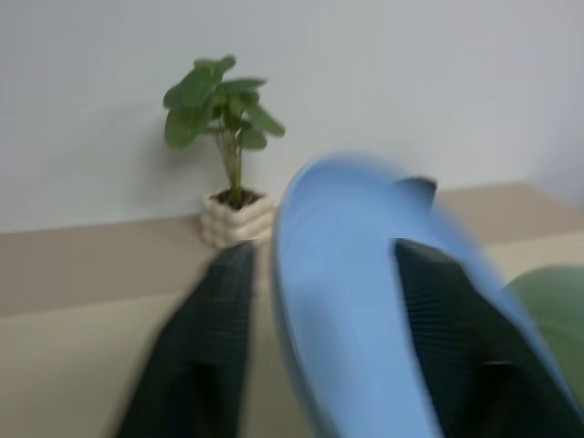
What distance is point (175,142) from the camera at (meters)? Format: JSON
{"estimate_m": 0.452}
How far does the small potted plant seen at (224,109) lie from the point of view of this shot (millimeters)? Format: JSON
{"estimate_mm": 498}
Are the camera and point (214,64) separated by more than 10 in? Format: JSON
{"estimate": true}
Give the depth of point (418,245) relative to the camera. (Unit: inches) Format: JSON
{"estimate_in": 3.9}
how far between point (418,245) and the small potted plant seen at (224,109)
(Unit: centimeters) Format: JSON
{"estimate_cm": 44.9}
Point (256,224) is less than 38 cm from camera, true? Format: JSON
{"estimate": false}
